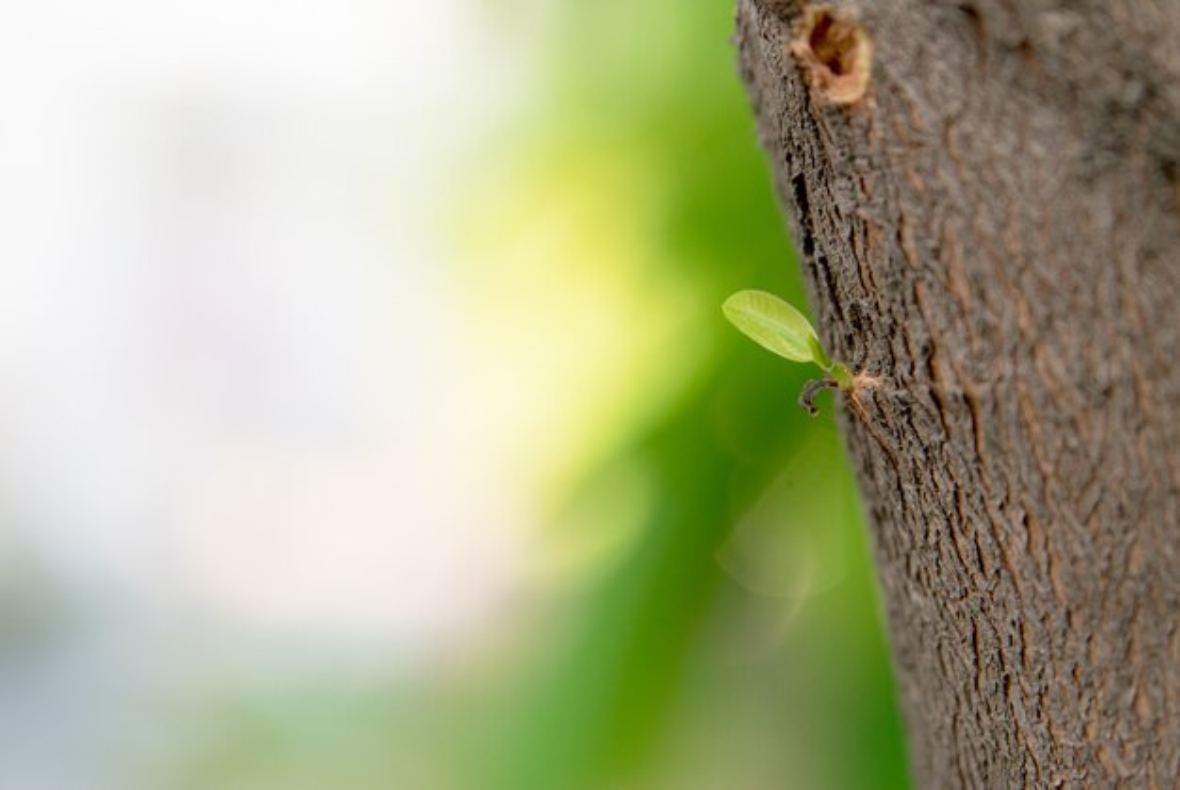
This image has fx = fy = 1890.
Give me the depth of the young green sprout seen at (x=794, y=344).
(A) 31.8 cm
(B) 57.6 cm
A
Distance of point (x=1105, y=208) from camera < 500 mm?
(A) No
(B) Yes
B
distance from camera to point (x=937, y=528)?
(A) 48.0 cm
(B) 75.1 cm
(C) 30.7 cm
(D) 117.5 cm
C
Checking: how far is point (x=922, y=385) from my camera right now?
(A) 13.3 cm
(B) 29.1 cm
B
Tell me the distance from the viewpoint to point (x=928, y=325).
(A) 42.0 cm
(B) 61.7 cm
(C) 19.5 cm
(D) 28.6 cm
D
